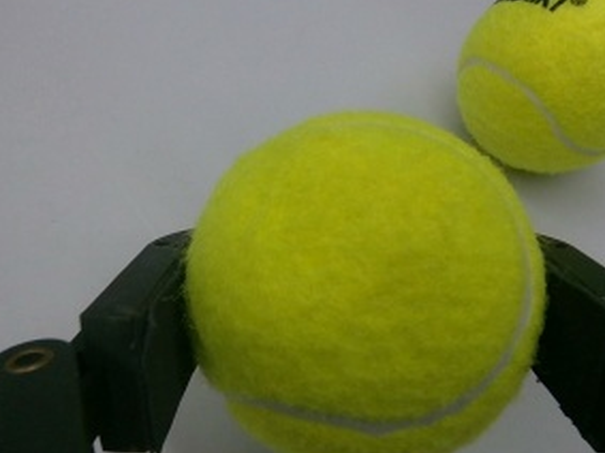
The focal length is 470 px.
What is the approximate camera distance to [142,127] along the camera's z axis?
178 mm

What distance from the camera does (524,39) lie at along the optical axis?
136 mm

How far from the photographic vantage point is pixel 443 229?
2.67 inches

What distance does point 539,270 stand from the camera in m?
0.08

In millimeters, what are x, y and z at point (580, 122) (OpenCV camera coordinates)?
(83, -31, 136)

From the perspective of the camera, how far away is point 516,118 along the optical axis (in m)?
0.14

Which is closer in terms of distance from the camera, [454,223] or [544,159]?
[454,223]

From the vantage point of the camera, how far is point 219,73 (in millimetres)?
194

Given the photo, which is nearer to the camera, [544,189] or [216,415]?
[216,415]

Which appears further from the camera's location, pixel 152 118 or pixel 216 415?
pixel 152 118

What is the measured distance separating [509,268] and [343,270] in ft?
0.09

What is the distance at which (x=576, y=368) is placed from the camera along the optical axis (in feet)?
0.25

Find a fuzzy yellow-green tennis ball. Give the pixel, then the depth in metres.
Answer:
[362,291], 0.067 metres

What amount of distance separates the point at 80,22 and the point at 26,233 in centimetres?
10.3

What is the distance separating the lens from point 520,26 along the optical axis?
0.14m

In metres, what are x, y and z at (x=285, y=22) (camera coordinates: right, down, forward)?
(-0.008, -0.092, 0.211)

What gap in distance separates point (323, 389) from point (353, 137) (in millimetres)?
39

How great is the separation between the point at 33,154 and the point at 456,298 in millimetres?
162
